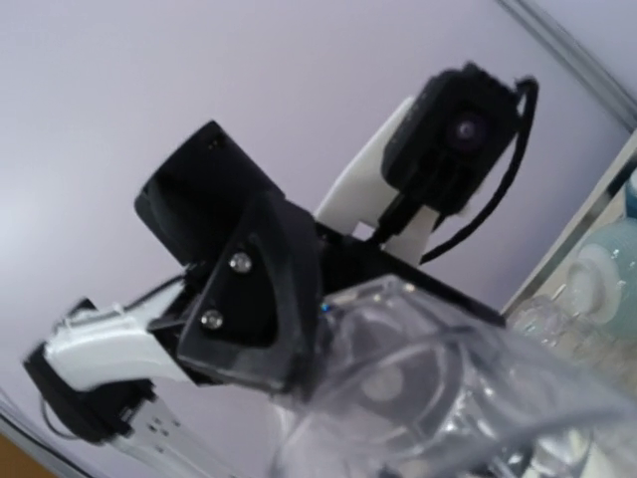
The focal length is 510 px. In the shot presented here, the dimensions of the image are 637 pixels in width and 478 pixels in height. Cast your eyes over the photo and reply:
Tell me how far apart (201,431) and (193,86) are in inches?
20.90

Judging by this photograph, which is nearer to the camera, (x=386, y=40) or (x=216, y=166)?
(x=216, y=166)

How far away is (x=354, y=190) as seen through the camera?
0.206 metres

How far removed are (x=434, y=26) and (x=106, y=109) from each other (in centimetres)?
51.2

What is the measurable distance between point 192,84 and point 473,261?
503 mm

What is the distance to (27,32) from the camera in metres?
0.688

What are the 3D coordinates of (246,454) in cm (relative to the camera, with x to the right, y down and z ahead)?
(-10.8, 34.6, 77.8)

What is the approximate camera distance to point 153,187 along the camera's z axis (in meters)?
0.245

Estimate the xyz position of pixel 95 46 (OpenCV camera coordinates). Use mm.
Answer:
(-328, -289, 699)

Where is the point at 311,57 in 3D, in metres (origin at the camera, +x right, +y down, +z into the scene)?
(-0.004, -0.269, 0.725)

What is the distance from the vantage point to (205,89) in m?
0.718

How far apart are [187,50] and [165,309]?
1.648 ft

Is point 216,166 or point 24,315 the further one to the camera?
point 24,315

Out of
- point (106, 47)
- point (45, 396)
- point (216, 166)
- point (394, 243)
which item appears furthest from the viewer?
point (106, 47)

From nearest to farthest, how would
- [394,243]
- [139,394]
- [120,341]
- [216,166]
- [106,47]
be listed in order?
[394,243] → [216,166] → [120,341] → [139,394] → [106,47]

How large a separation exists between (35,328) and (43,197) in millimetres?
203

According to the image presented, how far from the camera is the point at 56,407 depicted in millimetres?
451

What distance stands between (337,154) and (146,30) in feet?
1.121

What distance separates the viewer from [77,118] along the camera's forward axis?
707 millimetres

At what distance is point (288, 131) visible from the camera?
73.3 cm

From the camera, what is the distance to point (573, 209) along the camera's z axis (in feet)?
2.563

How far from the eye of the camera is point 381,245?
216mm
